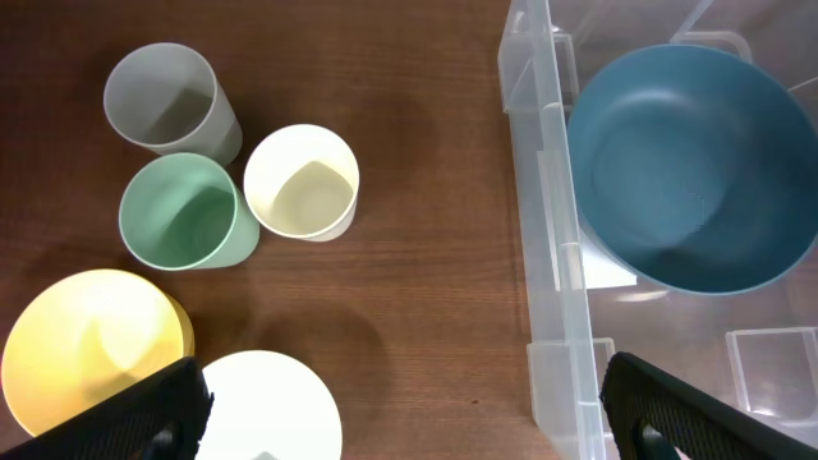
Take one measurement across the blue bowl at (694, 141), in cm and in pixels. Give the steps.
True span ≈ 20.6 cm
Edges: (693, 46), (693, 291)
Span in the image = 291 - 46 = 245 px
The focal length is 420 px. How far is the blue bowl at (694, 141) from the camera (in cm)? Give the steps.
Depth = focal length · true span / span in the image = 420 · 20.6 / 245 = 35.3 cm
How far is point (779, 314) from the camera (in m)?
0.356
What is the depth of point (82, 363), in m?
0.319
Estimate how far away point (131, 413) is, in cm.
7.0
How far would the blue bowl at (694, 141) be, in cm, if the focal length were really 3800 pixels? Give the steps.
Depth = focal length · true span / span in the image = 3800 · 20.6 / 245 = 319.5 cm
